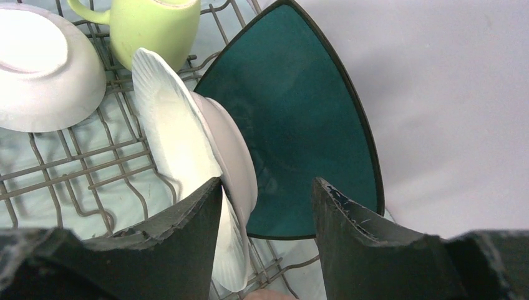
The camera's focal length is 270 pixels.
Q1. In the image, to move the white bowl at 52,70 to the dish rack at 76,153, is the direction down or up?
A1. down

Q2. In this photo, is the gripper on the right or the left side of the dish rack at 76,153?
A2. right

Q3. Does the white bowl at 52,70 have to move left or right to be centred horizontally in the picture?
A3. right

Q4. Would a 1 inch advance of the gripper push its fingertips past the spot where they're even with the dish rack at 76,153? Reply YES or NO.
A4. NO

